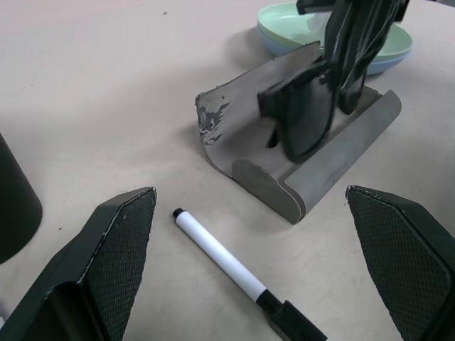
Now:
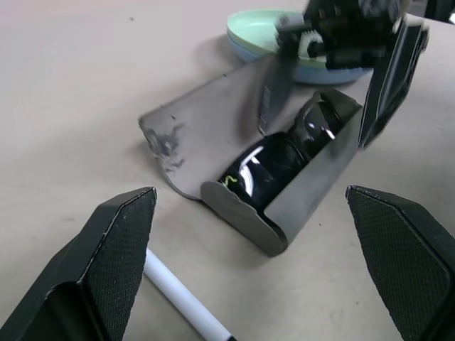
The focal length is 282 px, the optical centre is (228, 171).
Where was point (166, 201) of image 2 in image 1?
[199, 174]
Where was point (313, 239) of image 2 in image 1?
[331, 212]
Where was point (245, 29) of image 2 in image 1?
[275, 22]
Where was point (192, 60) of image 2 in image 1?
[223, 50]
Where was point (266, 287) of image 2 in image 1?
[286, 249]
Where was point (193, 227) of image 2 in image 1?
[223, 197]
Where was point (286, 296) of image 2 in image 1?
[304, 258]
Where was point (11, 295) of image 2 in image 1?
hidden
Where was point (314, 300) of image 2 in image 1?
[329, 263]
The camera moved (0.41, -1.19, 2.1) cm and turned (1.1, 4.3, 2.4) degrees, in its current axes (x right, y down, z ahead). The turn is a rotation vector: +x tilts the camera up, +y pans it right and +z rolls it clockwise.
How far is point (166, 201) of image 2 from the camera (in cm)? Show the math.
Same point in image 1: (199, 174)
Lens distortion: small
With the camera's turn undone = (199, 174) rotated by (-1.1, -4.3, -2.4) degrees = (178, 181)
Parallax in y = 181 − 201 = -20 px
Pixels from centre = 181 − 171 = 10 px
Depth = (focal length × move down − pixels from centre × move ahead) / parallax = (282 × (-1.19) − 10 × 2.1) / (-20) = (-335.58 − 21) / (-20) = -356.58 / (-20) = 17.8 cm
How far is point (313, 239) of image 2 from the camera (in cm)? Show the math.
Same point in image 1: (331, 212)
Lens distortion: small
With the camera's turn undone = (331, 212) rotated by (-1.1, -4.3, -2.4) degrees = (310, 213)
Parallax in y = 213 − 239 = -26 px
Pixels from centre = 213 − 171 = 42 px
Depth = (focal length × move down − pixels from centre × move ahead) / parallax = (282 × (-1.19) − 42 × 2.1) / (-26) = (-335.58 − 88.2) / (-26) = -423.78 / (-26) = 16.3 cm
